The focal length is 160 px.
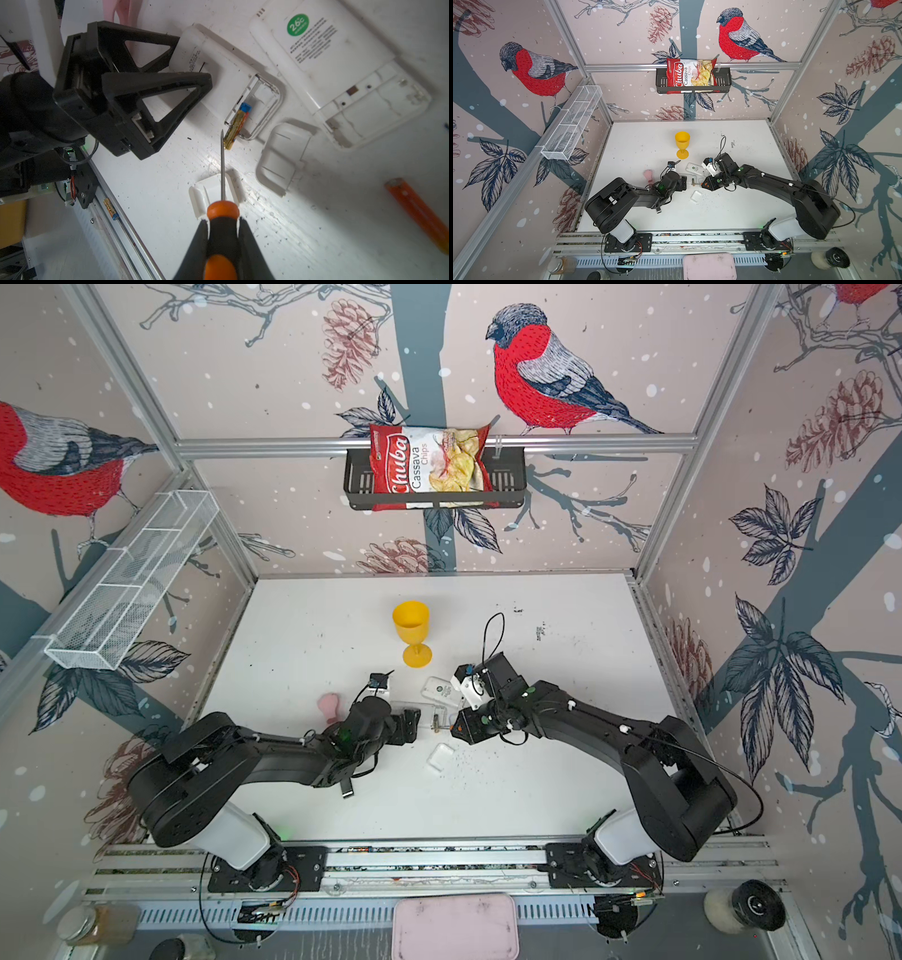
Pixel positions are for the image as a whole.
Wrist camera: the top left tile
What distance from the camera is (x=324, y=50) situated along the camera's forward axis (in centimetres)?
10.7

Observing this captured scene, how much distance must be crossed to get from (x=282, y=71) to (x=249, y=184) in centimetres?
9.8

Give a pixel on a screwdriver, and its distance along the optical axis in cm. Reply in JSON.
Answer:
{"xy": [222, 210], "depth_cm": 8.2}

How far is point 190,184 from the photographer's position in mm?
190

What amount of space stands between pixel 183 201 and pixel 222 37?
182 mm

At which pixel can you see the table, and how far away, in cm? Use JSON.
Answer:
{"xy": [316, 230], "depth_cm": 12.7}

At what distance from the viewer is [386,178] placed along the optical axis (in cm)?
10.6

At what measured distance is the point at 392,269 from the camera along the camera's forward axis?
0.346 ft

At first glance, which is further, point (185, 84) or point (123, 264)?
point (123, 264)

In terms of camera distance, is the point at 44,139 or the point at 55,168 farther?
the point at 55,168

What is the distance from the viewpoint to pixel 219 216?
81 millimetres

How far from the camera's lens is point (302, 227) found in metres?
0.131

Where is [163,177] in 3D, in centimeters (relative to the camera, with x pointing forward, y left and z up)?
(21.4, 8.2, -5.1)

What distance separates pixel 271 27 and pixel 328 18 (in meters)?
0.039

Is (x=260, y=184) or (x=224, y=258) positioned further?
(x=260, y=184)

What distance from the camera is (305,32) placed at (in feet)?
0.371

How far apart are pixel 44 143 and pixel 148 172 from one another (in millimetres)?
117

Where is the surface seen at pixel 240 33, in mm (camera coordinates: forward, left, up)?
(156, -17, 96)

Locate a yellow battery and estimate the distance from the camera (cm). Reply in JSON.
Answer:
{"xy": [236, 126], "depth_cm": 14.2}

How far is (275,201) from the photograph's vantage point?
142mm
